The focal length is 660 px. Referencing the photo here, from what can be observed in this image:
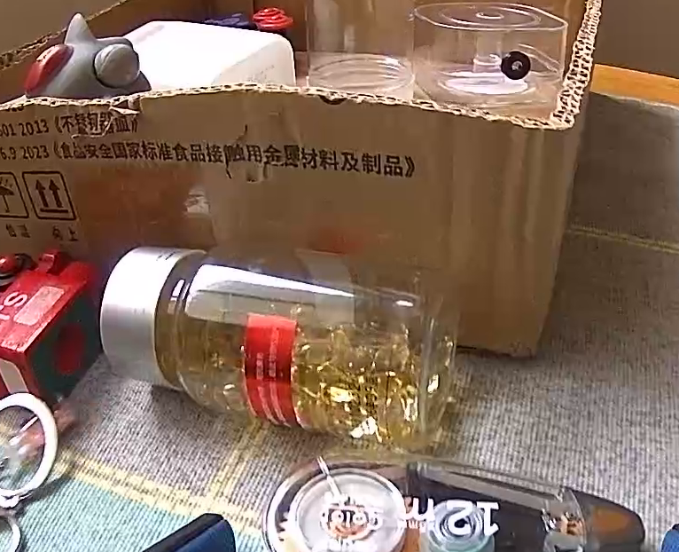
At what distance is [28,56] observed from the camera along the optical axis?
0.281 meters

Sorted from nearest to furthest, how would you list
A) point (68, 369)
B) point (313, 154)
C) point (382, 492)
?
1. point (382, 492)
2. point (313, 154)
3. point (68, 369)

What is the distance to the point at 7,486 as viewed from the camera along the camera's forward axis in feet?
0.555

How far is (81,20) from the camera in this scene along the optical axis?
220 mm

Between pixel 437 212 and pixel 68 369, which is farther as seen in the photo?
pixel 68 369

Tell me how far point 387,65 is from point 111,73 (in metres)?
0.139

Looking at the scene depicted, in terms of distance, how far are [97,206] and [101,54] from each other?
54mm

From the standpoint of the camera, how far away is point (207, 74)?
0.257 meters

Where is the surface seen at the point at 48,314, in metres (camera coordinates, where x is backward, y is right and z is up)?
(-0.187, -0.089, -0.009)

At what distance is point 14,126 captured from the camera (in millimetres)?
196

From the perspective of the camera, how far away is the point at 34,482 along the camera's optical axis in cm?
16.6

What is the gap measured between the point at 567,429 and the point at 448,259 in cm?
5.7

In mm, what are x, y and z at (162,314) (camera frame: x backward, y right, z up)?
(-167, -46, -9)

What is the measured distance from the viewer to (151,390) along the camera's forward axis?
0.195 metres

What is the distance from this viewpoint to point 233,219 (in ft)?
0.621

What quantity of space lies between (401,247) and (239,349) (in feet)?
0.166

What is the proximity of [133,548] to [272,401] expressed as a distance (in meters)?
0.052

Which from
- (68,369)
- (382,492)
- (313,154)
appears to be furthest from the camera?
(68,369)

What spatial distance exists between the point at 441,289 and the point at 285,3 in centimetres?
28.8

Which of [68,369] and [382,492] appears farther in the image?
[68,369]

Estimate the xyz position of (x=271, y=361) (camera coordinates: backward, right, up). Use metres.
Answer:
(-0.153, -0.016, -0.020)

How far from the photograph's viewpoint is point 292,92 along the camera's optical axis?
0.523 feet
